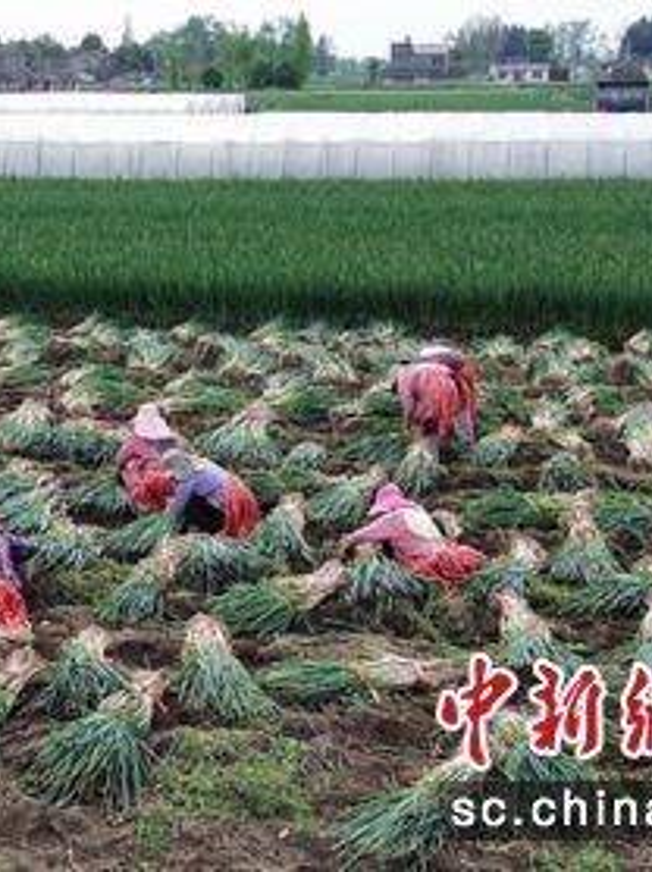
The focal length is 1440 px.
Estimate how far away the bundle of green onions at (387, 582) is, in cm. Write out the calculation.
Endpoints: (352, 554), (420, 606)
Actual size ≈ 33.1 cm
Size in the image = √((420 − 352)² + (606 − 554)²) = 86 px
Depth = focal length × actual size ÷ size in the image = 1440 × 33.1 ÷ 86 = 554.2 cm
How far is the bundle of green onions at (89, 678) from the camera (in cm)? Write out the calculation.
Endpoints: (37, 705), (112, 658)
Actual size ≈ 29.2 cm
Size in the image = √((112 − 37)² + (705 − 658)²) = 89 px
Depth = focal length × actual size ÷ size in the image = 1440 × 29.2 ÷ 89 = 472.4 cm
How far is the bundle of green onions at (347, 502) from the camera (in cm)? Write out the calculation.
Endpoints: (310, 521), (386, 474)
Actual size ≈ 41.0 cm
Size in the image = √((386 − 310)² + (521 − 474)²) = 89 px
Depth = focal length × actual size ÷ size in the image = 1440 × 41.0 ÷ 89 = 663.4 cm
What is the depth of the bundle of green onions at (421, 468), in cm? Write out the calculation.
Endpoints: (432, 444), (404, 490)
Actual size ≈ 26.3 cm
Size in the image = √((432 − 404)² + (490 − 444)²) = 54 px
Depth = focal length × actual size ÷ size in the image = 1440 × 26.3 ÷ 54 = 701.3 cm
